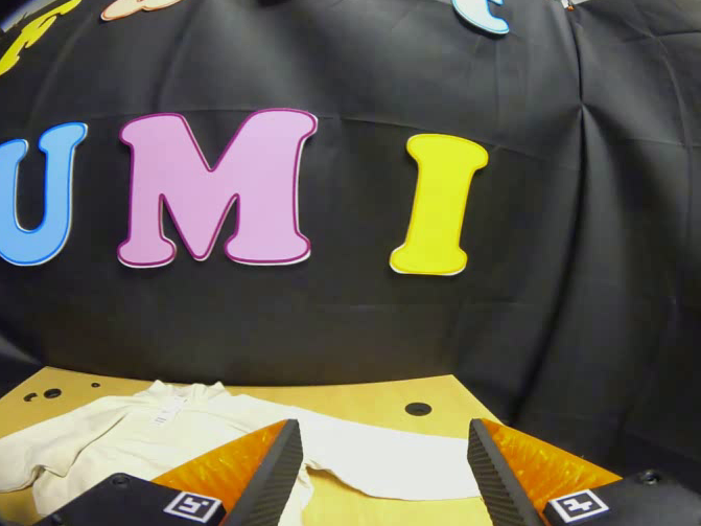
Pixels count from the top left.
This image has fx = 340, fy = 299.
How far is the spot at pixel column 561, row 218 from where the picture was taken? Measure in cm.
67.3 cm
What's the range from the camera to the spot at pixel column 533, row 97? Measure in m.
0.620 m
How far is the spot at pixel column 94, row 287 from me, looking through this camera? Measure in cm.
53.8 cm
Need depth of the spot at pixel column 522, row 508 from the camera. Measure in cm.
5.9 cm
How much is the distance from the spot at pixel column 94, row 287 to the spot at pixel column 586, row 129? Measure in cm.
121.7 cm
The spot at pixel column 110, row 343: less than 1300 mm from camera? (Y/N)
Y
